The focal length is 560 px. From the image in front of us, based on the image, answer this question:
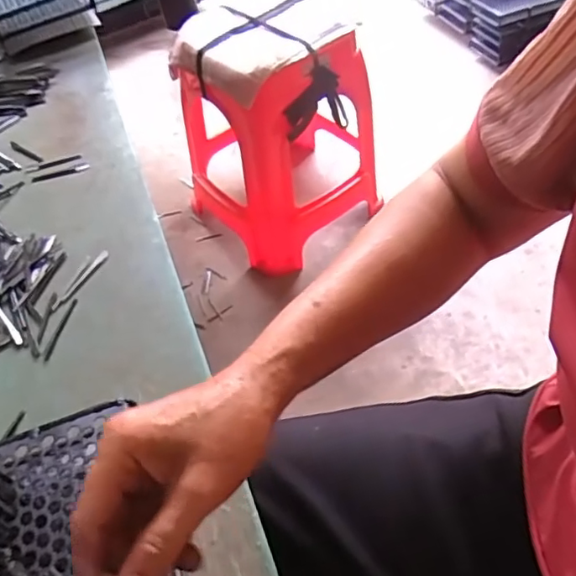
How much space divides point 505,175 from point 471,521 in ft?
0.854

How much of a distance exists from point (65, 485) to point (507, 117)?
13.66 inches

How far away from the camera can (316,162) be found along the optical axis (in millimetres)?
1602

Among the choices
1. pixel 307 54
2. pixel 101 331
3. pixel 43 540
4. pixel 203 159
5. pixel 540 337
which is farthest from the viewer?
pixel 203 159

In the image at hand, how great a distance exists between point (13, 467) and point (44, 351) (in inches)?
6.14

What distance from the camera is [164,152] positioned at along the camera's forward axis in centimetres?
169.8

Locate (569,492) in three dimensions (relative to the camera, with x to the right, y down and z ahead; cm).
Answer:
(16.8, 12.2, 33.5)

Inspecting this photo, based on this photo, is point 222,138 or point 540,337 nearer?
point 540,337

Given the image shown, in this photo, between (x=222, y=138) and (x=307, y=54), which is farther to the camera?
(x=222, y=138)

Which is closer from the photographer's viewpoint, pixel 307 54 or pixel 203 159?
pixel 307 54

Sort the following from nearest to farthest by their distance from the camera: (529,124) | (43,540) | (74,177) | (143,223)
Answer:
1. (529,124)
2. (43,540)
3. (143,223)
4. (74,177)

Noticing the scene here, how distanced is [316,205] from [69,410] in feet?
2.980

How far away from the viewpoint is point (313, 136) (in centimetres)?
159.8

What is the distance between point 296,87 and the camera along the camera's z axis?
1.079m

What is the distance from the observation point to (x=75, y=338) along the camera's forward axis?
1.666 feet

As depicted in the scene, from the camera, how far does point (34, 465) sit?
36.7 cm

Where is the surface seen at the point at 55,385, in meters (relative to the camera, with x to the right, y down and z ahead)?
(-0.197, 0.083, 0.479)

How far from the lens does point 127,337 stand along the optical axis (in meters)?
0.505

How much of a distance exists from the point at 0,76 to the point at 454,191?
0.729 metres

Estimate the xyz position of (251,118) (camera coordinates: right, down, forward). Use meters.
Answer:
(-0.070, -0.323, 1.075)

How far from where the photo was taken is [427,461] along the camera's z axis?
1.462 ft

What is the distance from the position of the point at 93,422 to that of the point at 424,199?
0.271 m

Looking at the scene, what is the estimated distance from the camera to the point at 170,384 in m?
0.474
